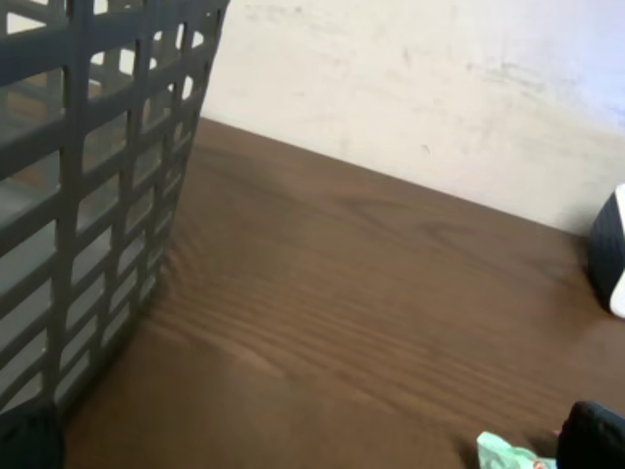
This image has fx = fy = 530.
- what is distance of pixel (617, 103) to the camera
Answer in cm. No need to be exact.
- 53 centimetres
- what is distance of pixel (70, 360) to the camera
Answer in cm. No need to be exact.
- 23 centimetres
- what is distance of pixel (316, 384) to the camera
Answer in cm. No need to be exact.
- 32 centimetres
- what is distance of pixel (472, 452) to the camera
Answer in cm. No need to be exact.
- 31 centimetres
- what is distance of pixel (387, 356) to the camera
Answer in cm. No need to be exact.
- 36 centimetres
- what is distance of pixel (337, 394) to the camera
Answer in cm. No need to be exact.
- 32 centimetres
